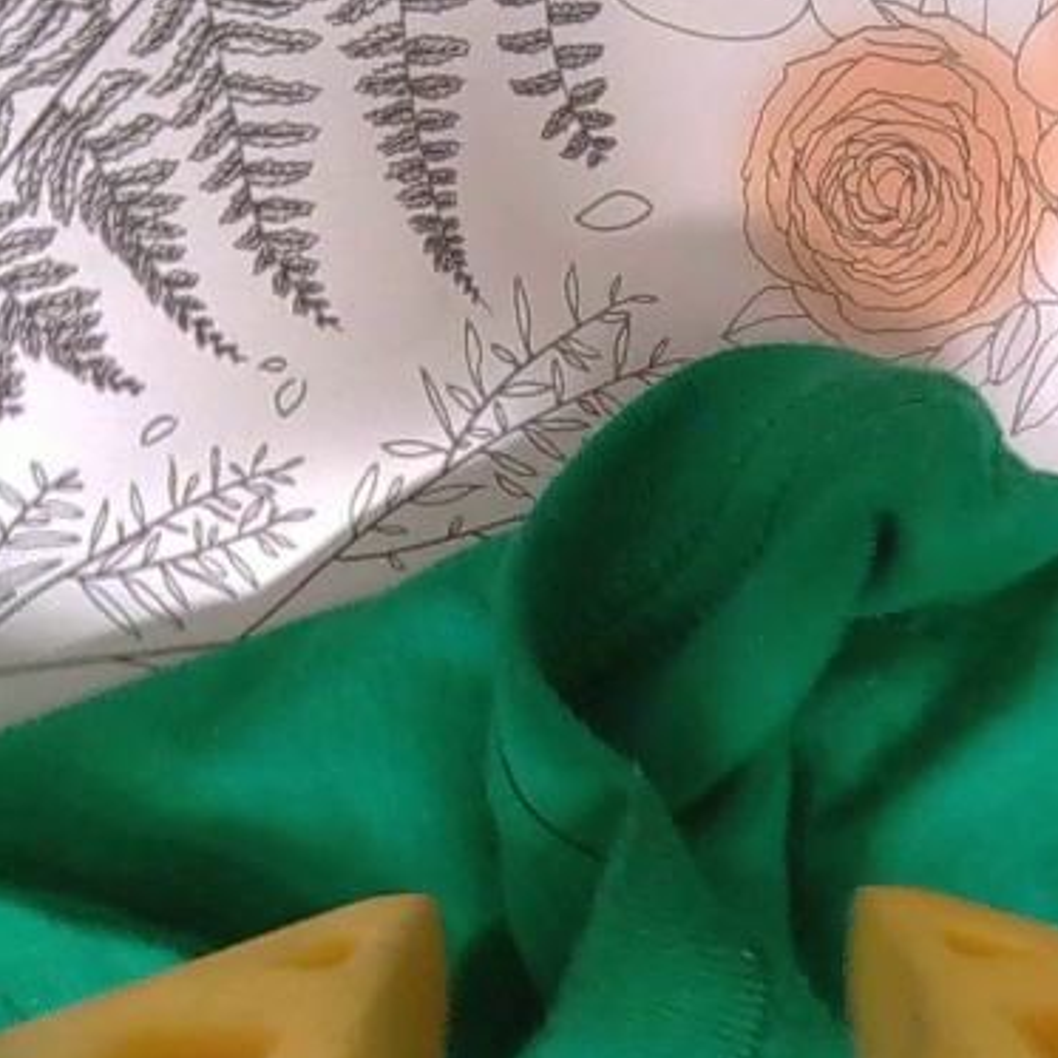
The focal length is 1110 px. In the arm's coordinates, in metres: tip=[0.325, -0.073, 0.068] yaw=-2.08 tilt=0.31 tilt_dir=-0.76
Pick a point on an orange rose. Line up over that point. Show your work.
Orange rose: at (894, 197)
Where the gripper would land: (648, 940)
Offset right in the image ≈ 0.037 m
Offset up in the image ≈ 0.069 m
Image right, in the arm's axes = (cos(yaw), sin(yaw)) = (cos(-2.08), sin(-2.08)) = (-0.487, -0.873)
Image up, in the arm's axes = (-sin(yaw), cos(yaw)) = (0.873, -0.487)
Move = offset right × image right + offset up × image up = 0.037 × (-0.487, -0.873) + 0.069 × (0.873, -0.487) = (0.042, -0.066) m
Goal = tip + move = (0.325, -0.073) + (0.042, -0.066) = (0.367, -0.139) m
Distance to move = √(0.042² + (-0.066)²) = 0.078 m
Already lined up (within 0.02 m)? 0.078 ≥ 0.02, so no
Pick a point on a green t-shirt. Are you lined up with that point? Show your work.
Green t-shirt: at (801, 648)
Where the gripper would land: (648, 940)
Offset right in the image ≈ 0.017 m
Offset up in the image ≈ 0.020 m
Image right, in the arm's axes = (cos(yaw), sin(yaw)) = (cos(-2.08), sin(-2.08)) = (-0.487, -0.873)
Image up, in the arm's axes = (-sin(yaw), cos(yaw)) = (0.873, -0.487)
Move = offset right × image right + offset up × image up = 0.017 × (-0.487, -0.873) + 0.020 × (0.873, -0.487) = (0.009, -0.025) m
Goal = tip + move = (0.325, -0.073) + (0.009, -0.025) = (0.334, -0.098) m
Distance to move = √(0.009² + (-0.025)²) = 0.027 m
Lined up (within 0.02 m)? 0.027 ≥ 0.02, so no
